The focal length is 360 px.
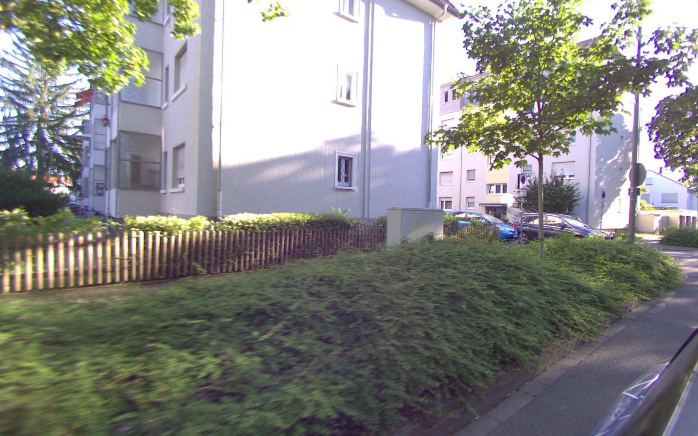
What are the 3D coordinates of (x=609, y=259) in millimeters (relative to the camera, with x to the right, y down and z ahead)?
(5673, 952, 7724)

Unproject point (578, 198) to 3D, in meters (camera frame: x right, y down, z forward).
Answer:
(17.63, -1.11, 27.22)

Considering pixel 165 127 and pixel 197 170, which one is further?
pixel 165 127

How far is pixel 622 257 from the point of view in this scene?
798 cm

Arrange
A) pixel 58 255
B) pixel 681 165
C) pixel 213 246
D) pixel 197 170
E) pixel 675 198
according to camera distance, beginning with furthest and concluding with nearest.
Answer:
pixel 675 198, pixel 681 165, pixel 197 170, pixel 213 246, pixel 58 255

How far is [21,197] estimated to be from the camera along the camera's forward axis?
18.9 metres

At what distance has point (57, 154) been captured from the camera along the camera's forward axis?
4497cm

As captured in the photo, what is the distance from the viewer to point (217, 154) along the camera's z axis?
34.1 feet

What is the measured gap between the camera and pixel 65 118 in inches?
1717

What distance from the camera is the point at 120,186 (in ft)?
43.2

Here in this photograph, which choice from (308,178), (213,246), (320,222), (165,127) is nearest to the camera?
(213,246)

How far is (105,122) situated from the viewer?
15938mm

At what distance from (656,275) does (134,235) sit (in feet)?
34.1

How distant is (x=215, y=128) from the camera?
10.4 metres

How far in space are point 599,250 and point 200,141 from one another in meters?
10.4

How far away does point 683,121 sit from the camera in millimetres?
27969

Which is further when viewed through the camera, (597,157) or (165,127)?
(597,157)

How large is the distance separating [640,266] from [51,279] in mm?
10893

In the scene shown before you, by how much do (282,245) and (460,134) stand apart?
4674mm

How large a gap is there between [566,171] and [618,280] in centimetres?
2735

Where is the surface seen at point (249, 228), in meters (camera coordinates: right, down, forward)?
(-1.94, 0.28, 7.37)

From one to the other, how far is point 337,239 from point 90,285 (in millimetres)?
4978

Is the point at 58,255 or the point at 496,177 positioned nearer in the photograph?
the point at 58,255
